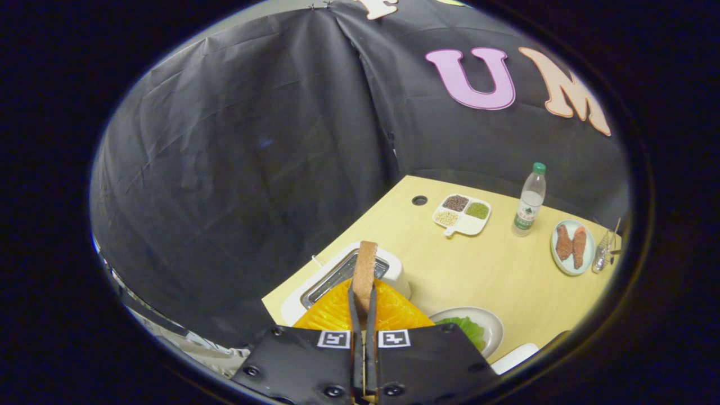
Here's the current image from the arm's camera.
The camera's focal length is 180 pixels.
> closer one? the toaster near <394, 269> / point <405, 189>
The toaster near <394, 269>
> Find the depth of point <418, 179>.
74.9cm
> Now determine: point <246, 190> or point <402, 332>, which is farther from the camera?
Point <246, 190>
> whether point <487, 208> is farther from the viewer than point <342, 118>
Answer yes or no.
No
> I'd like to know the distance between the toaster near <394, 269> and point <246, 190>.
60.9cm
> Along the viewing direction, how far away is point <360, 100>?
68.7cm
